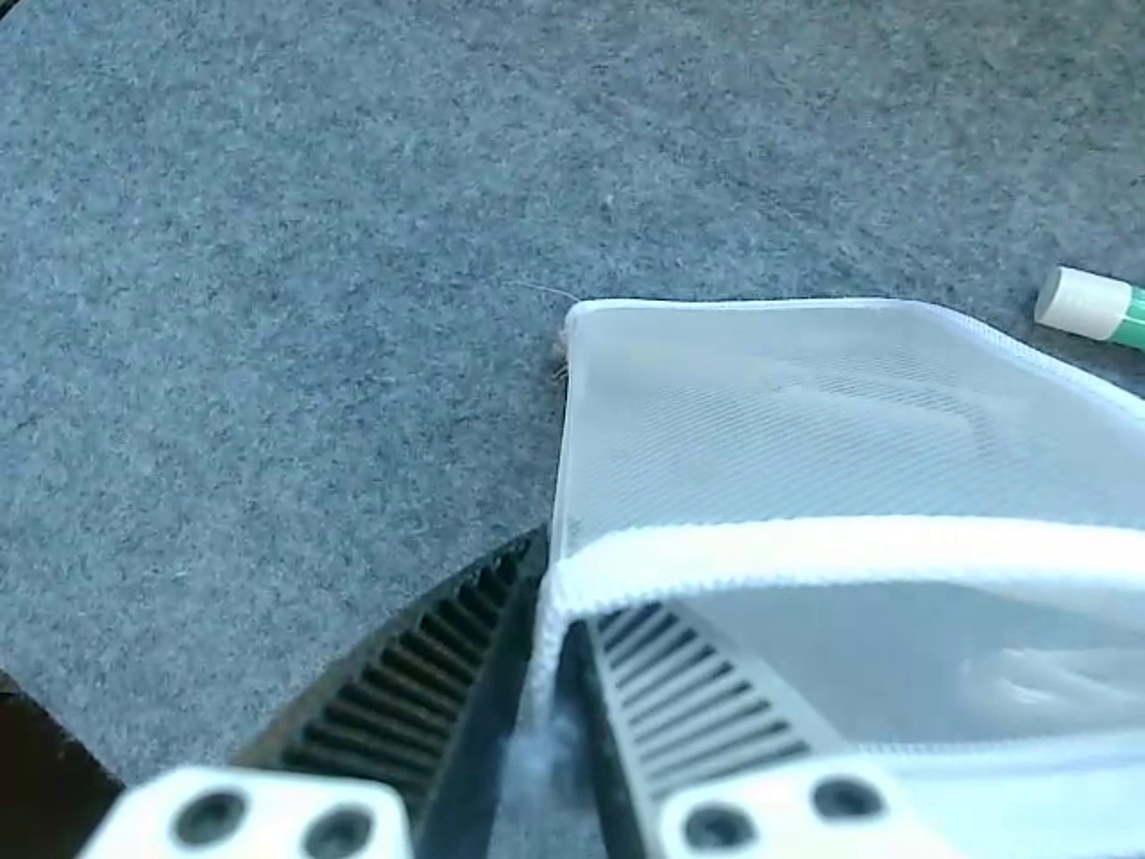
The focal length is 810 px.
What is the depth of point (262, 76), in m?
0.352
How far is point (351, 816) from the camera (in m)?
0.073
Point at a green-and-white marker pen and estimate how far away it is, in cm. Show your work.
Location: (1095, 306)
Edges: (1087, 337), (1102, 276)
Apparent size = √((1102 − 1087)² + (337 − 276)²) = 63 px
Physical size ≈ 2.0 cm
Depth = focal length × physical size / apparent size = 810 × 2.0 / 63 = 25.7 cm
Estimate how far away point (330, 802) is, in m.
0.073
